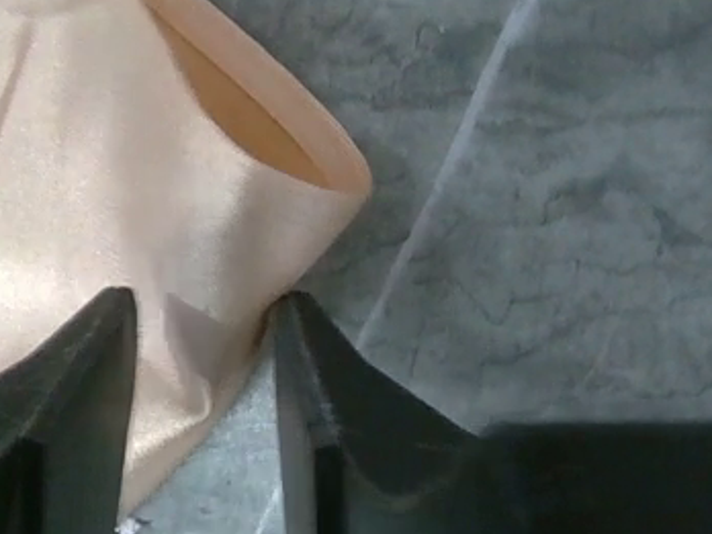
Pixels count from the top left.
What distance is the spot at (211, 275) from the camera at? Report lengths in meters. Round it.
approx. 0.16 meters
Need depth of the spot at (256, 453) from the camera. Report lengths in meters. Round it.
approx. 0.18 meters
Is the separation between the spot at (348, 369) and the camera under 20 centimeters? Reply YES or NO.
YES
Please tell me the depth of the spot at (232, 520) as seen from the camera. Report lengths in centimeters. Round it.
approx. 19 centimeters
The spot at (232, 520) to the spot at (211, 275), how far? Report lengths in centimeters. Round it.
approx. 6 centimeters
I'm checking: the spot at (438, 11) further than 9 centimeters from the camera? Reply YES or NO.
YES
